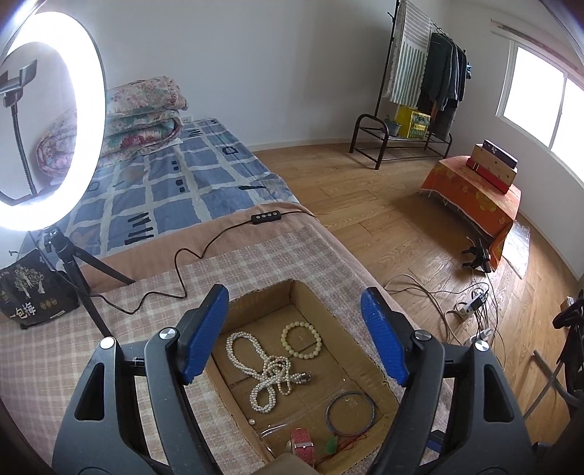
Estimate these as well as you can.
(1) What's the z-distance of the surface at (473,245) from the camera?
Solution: 106.0 centimeters
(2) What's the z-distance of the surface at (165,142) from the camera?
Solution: 82.1 centimeters
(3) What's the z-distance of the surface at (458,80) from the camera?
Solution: 125.7 centimeters
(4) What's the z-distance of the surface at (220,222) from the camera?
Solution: 48.6 centimeters
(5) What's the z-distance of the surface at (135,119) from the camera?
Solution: 66.2 centimeters
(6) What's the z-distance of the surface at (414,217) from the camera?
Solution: 119.6 centimeters
